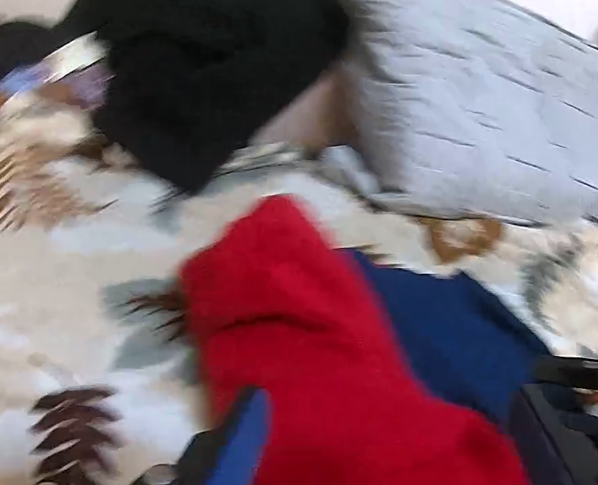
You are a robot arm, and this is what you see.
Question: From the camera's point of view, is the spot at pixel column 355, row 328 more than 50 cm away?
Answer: no

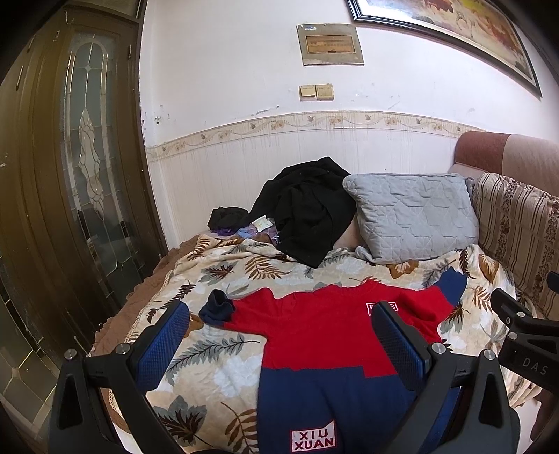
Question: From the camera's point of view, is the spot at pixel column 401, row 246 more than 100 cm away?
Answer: no

